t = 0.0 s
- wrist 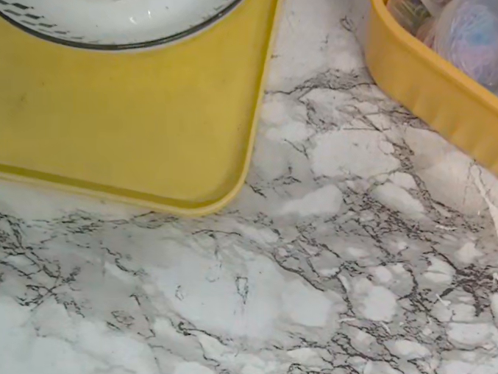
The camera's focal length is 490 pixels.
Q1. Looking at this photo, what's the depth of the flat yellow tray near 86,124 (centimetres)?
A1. 33.0cm

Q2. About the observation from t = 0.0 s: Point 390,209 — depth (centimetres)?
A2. 31.1cm

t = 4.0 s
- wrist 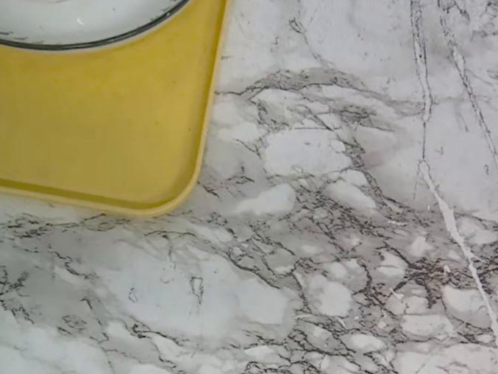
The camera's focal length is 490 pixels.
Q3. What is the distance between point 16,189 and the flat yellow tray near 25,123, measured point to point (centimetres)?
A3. 4.7cm

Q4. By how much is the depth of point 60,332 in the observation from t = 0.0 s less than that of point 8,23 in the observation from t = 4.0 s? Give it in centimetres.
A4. 6.0cm

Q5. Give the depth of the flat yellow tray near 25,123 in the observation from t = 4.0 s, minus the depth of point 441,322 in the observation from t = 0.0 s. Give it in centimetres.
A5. 4.4cm

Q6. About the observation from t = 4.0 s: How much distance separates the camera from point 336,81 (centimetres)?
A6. 35.4cm

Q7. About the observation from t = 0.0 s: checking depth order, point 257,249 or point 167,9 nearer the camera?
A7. point 257,249

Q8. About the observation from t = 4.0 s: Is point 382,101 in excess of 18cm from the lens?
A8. yes

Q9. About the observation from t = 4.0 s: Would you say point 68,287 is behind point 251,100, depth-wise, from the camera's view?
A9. no

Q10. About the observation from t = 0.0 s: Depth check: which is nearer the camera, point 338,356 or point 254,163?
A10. point 338,356

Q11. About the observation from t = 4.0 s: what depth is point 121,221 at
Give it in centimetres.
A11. 30.5cm

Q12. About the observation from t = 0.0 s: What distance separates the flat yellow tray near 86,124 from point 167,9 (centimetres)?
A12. 9.1cm

